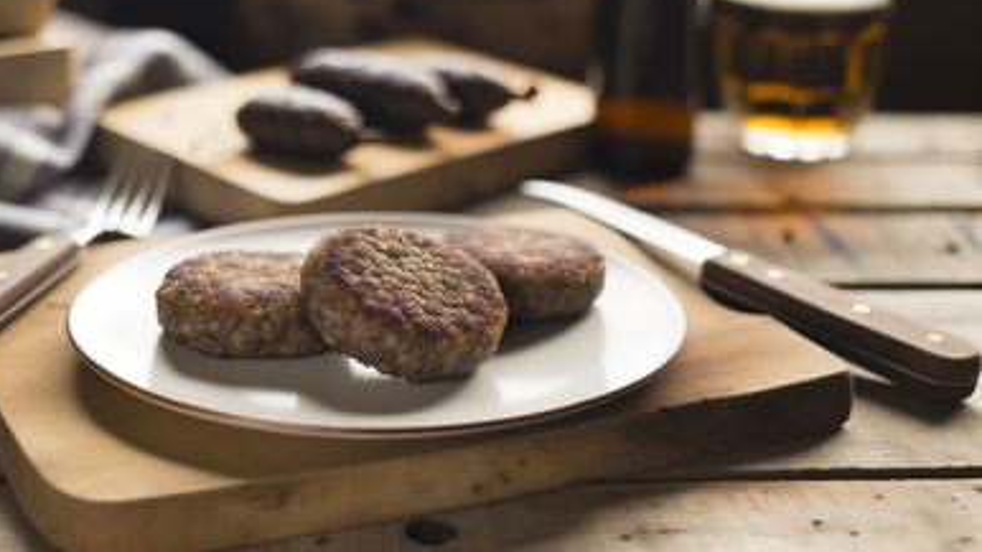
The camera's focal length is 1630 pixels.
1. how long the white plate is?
219mm
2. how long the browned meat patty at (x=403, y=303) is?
76mm
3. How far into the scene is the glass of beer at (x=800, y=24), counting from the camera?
881mm
